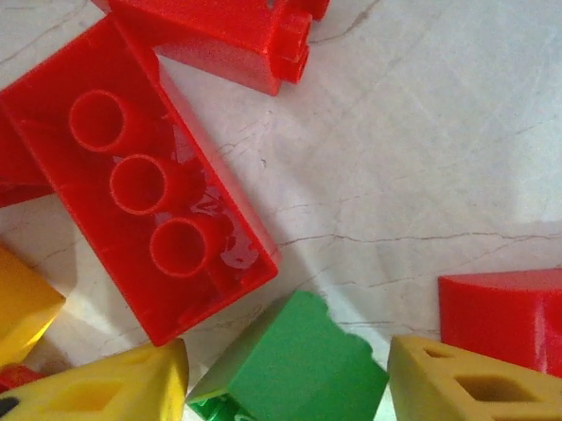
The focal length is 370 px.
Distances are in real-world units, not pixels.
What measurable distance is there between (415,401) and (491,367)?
0.054 feet

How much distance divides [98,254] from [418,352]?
0.233 ft

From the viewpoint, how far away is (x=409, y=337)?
8.7 centimetres

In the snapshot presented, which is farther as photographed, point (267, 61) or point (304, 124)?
point (304, 124)

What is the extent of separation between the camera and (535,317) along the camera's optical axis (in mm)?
80

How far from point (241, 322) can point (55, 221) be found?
0.194 feet

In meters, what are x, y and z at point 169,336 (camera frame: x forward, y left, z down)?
(0.079, 0.024, 0.027)

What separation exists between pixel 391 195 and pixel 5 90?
0.09 metres

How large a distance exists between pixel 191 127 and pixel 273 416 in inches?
2.49

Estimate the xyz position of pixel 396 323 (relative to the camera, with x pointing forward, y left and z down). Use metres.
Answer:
(0.100, -0.031, 0.030)

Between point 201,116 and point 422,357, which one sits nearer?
point 422,357

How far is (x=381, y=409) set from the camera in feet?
0.33

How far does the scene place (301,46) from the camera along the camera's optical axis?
0.08 metres

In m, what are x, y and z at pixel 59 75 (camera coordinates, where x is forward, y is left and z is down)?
(0.077, 0.046, -0.028)

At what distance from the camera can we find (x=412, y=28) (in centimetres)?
9.5

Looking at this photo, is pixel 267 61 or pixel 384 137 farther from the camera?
pixel 384 137

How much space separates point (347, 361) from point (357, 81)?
0.230ft

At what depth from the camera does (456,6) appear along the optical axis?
94 millimetres

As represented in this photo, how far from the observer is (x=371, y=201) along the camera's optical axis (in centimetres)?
9.8

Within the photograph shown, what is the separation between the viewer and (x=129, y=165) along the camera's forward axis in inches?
3.11

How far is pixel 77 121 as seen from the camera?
0.255 feet
